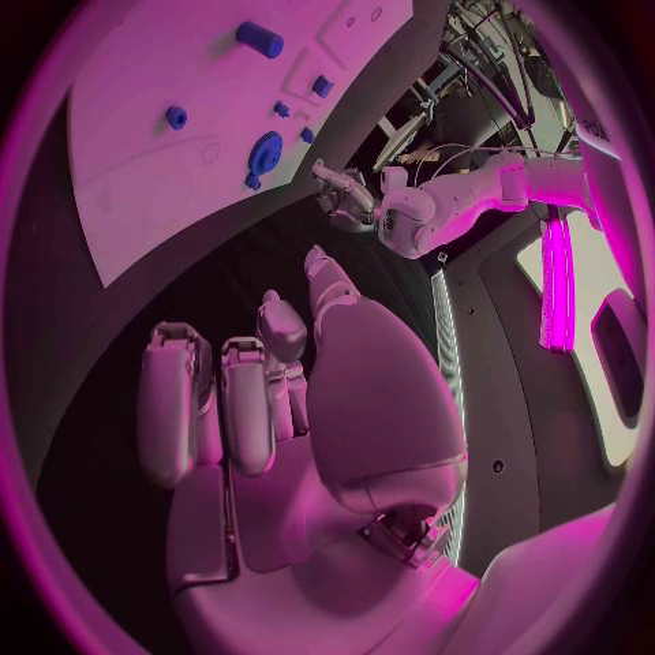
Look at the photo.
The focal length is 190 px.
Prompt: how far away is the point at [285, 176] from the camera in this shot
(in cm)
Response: I'd say 34.7 cm.

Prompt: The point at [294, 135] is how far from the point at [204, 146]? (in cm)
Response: Roughly 17.8 cm.

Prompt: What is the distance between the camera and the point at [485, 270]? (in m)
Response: Looks like 1.681 m.

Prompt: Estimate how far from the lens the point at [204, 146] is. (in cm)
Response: 13.1 cm or so.

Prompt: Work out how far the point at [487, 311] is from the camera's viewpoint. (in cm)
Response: Maybe 141.3 cm.

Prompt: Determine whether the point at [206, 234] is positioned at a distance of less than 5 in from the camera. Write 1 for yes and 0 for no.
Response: 0

